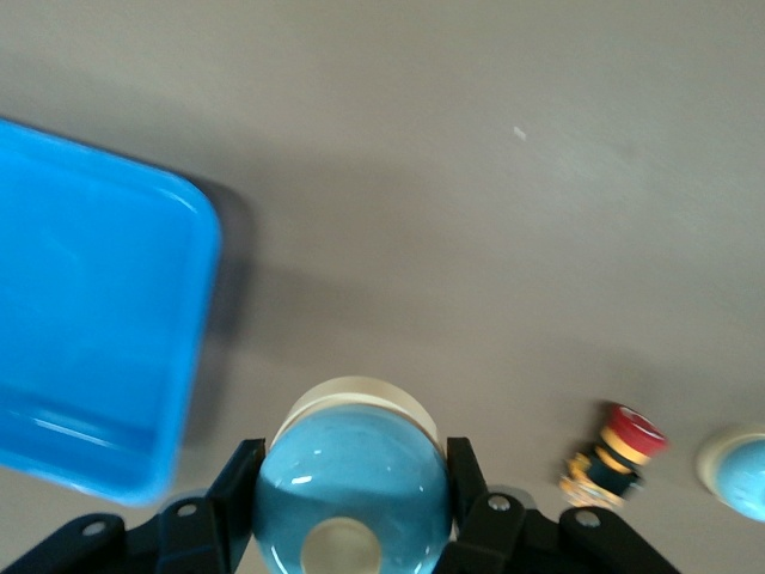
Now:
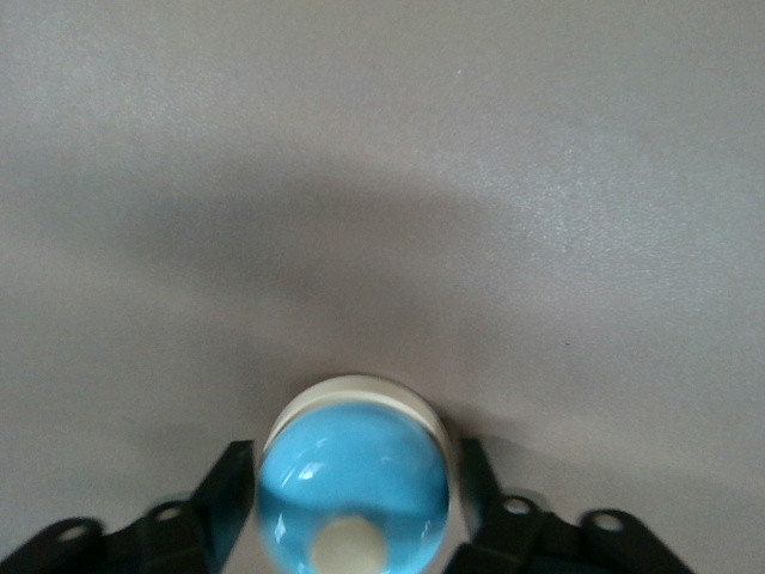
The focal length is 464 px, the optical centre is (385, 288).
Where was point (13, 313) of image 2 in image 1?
[348, 310]
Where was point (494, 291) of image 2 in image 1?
[583, 282]
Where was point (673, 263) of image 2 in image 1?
[666, 264]
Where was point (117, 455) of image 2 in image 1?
[400, 373]
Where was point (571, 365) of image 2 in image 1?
[620, 313]
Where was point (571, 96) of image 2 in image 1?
[617, 192]
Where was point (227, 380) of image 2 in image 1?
[455, 333]
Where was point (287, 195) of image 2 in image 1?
[484, 246]
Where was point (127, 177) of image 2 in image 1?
[406, 242]
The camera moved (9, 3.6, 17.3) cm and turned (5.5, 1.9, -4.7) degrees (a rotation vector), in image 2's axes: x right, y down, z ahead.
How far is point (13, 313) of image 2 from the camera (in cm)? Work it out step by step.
Match in image 1: (348, 310)
Lens distortion: small
Corrected for the turn = (348, 310) rotated by (-5.5, -1.9, 4.7) degrees = (329, 351)
Parallax in x = 329 - 13 = 316 px
Pixels from centre = 329 - 385 = -56 px
Depth = (focal length · move right - pixels from centre · move ahead) / parallax = (464 · 9 - (-56) · 17.3) / 316 = (4176 - (-968.8)) / 316 = 5144.8 / 316 = 16.3 cm
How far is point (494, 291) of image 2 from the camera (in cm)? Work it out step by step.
Match in image 1: (583, 282)
Lens distortion: small
Corrected for the turn = (583, 282) rotated by (-5.5, -1.9, 4.7) degrees = (564, 342)
Parallax in x = 564 - 494 = 70 px
Pixels from centre = 564 - 385 = 179 px
Depth = (focal length · move right - pixels from centre · move ahead) / parallax = (464 · 9 - 179 · 17.3) / 70 = (4176 - 3096.7) / 70 = 1079.3 / 70 = 15.4 cm
